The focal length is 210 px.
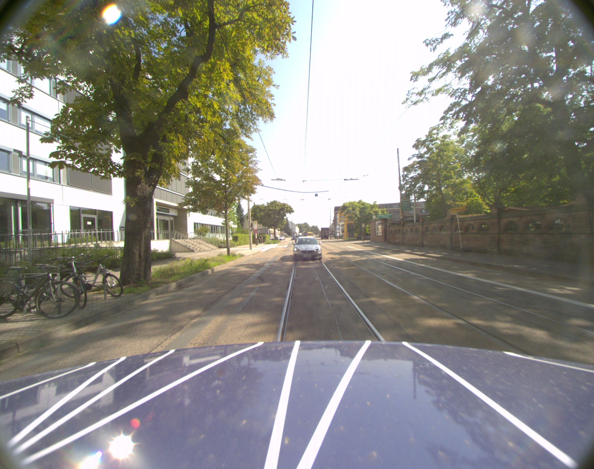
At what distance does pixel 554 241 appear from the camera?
879 cm

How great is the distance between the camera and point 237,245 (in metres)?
29.5

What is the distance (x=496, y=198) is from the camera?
2942 centimetres

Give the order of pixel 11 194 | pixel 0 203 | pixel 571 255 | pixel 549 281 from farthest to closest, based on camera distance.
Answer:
pixel 0 203
pixel 11 194
pixel 571 255
pixel 549 281

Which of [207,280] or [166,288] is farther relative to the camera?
[207,280]

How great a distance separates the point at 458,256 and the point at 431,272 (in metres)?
5.55

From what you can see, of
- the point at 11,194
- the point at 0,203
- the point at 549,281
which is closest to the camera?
the point at 549,281

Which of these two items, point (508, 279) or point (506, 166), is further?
point (506, 166)

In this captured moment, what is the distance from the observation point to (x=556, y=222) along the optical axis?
29.1ft

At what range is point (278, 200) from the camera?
4727 cm

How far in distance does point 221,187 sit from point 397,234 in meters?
18.9

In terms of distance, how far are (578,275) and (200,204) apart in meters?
16.7

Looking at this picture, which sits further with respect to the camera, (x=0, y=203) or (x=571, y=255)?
(x=0, y=203)

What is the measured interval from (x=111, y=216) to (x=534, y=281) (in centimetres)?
2806

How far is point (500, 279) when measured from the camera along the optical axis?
7.36m

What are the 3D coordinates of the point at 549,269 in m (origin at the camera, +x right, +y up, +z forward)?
(9.52, -1.24, 7.89)

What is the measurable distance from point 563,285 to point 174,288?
1237 centimetres

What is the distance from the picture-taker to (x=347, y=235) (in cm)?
5332

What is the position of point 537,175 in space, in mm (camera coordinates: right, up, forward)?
(13599, 3493, 11832)

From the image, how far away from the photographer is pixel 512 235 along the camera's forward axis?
416 inches

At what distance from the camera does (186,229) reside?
26967 millimetres

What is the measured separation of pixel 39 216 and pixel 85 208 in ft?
8.34

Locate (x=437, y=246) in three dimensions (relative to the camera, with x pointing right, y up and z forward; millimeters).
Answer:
(10913, -728, 16350)
